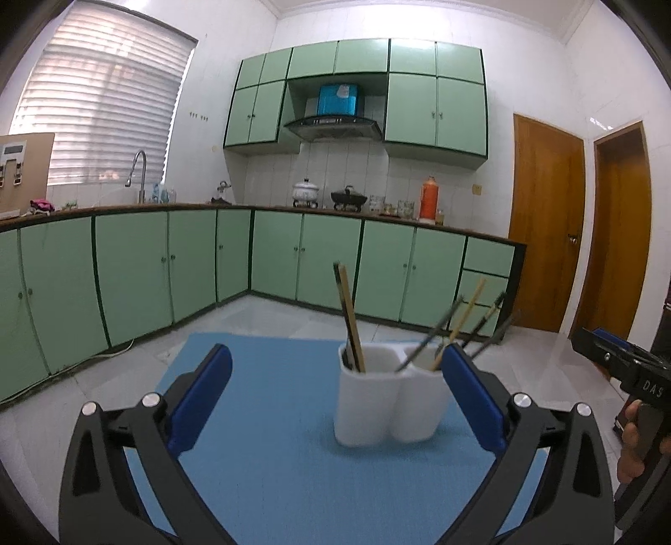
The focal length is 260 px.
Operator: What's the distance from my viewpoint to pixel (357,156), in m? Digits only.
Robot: 2.204
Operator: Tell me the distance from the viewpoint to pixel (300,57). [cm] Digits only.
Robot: 170.9
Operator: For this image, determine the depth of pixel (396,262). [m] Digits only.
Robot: 1.756
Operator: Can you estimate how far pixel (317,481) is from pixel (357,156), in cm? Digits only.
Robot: 240.0
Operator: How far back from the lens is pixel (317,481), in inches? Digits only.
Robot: 8.5
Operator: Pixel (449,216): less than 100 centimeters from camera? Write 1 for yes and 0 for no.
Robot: 0
